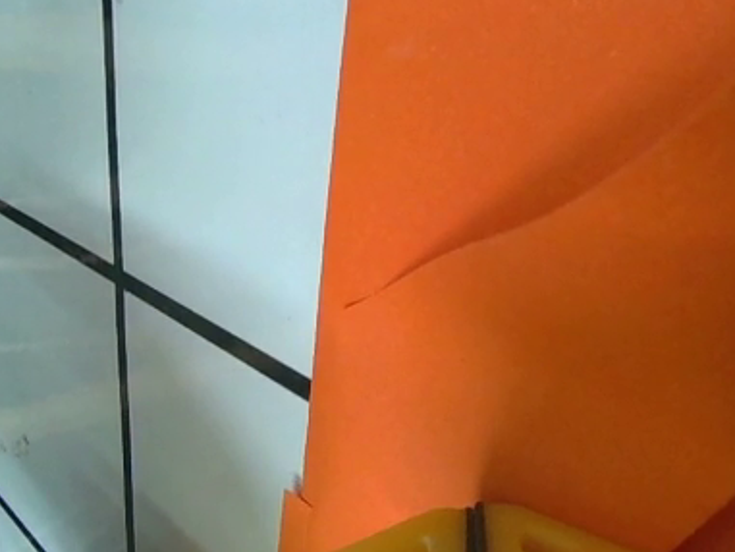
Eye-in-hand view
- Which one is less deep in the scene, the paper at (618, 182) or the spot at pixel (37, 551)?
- The paper at (618, 182) is nearer the lens.
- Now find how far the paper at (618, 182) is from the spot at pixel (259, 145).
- 2.5 inches
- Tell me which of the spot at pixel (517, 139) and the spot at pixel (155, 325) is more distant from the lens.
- Looks like the spot at pixel (155, 325).
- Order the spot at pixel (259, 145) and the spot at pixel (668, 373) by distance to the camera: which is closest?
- The spot at pixel (668, 373) is nearer the lens.
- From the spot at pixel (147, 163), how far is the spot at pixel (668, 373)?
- Looks like 4.1 inches.
